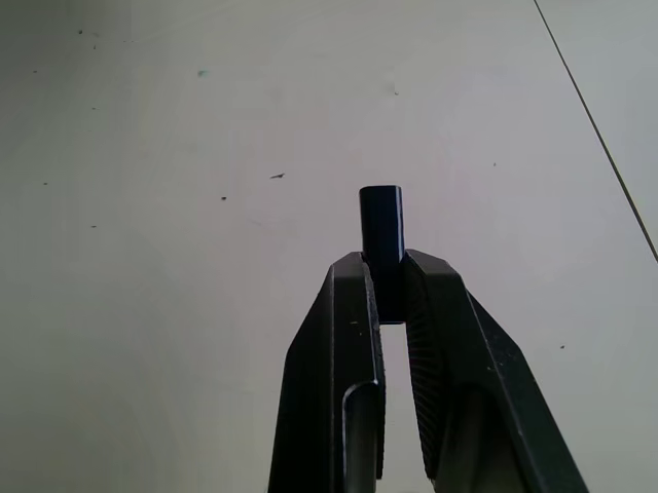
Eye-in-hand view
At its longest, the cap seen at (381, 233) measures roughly 0.032 meters.
